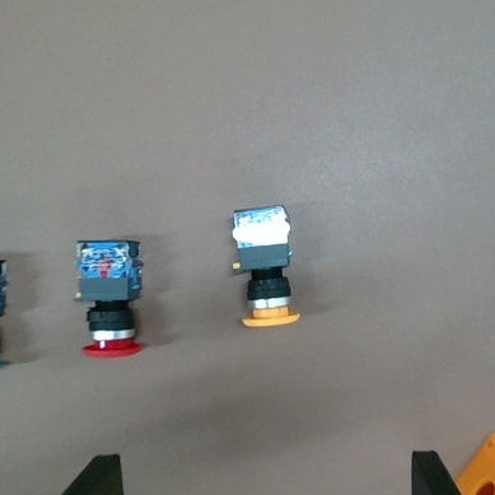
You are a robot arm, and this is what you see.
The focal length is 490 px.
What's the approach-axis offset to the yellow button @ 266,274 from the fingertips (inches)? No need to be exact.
I'd say 7 in.

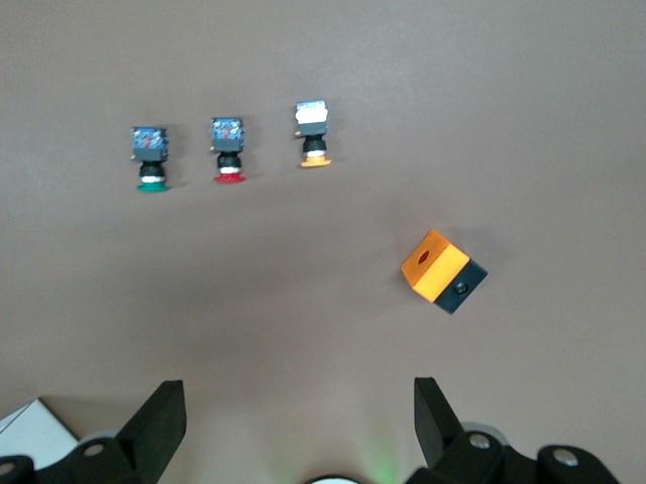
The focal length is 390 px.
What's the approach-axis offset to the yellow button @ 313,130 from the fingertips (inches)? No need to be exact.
I'd say 13 in.

